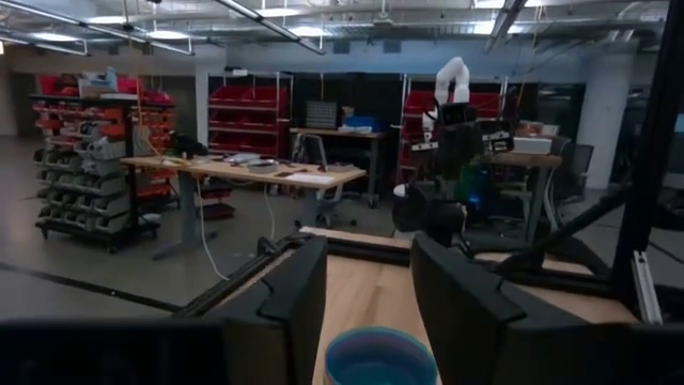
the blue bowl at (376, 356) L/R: right
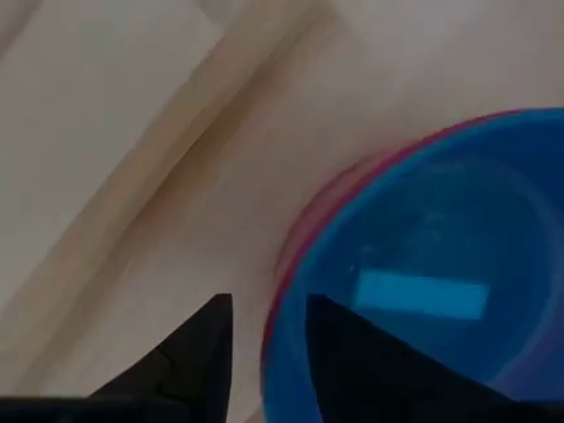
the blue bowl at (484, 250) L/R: right
